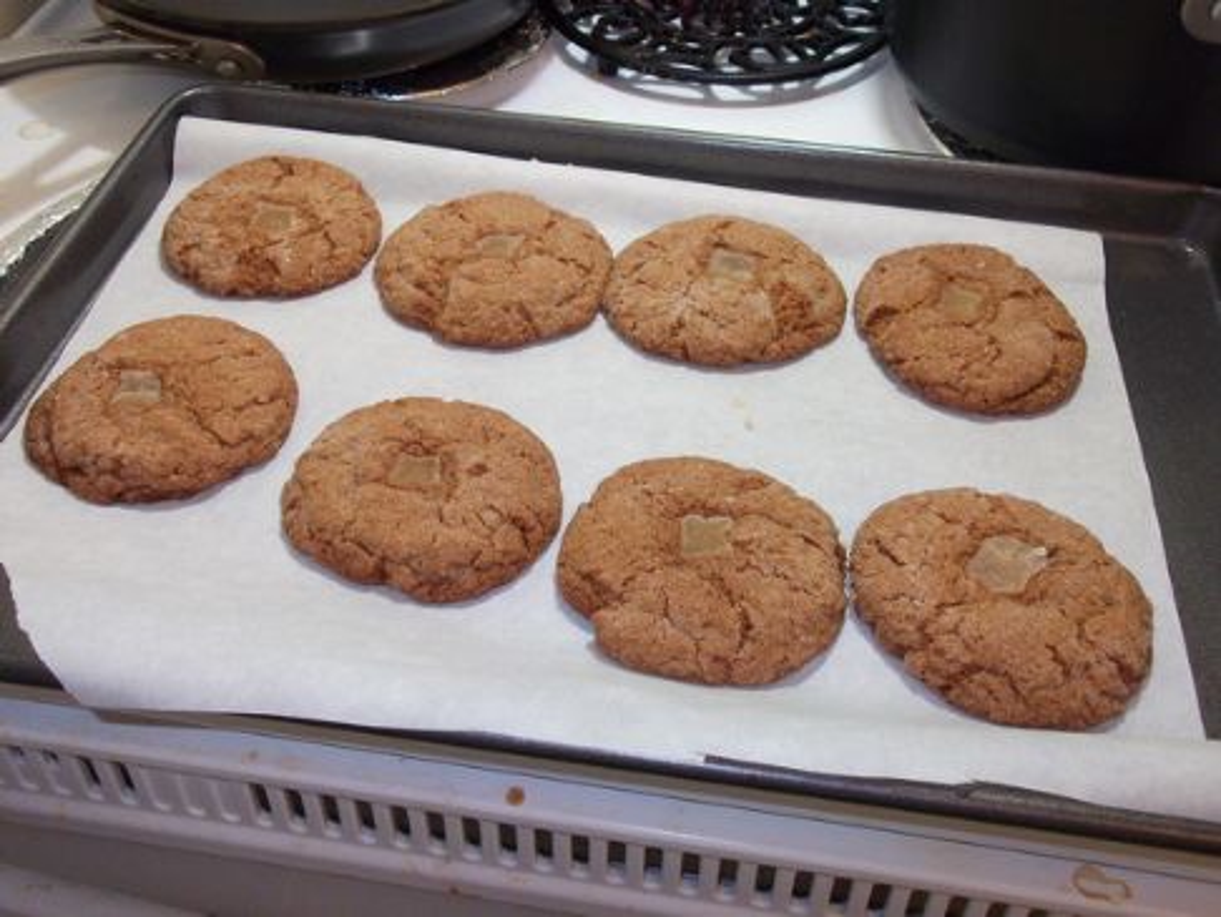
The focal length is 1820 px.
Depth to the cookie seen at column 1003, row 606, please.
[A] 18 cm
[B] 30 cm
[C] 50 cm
[C] 50 cm
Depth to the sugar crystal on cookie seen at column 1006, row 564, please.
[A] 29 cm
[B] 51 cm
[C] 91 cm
[B] 51 cm
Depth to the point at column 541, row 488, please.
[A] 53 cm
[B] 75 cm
[A] 53 cm
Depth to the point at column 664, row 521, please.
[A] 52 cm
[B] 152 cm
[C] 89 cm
[A] 52 cm
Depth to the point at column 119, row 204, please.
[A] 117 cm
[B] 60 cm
[B] 60 cm
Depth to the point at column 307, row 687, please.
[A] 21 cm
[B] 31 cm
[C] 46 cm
[C] 46 cm
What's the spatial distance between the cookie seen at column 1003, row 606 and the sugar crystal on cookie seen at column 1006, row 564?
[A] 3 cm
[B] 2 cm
[B] 2 cm
